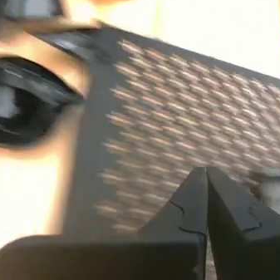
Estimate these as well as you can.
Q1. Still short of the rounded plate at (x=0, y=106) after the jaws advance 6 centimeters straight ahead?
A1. yes

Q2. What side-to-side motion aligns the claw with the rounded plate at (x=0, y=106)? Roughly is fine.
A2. 17 centimeters to the left, approximately.

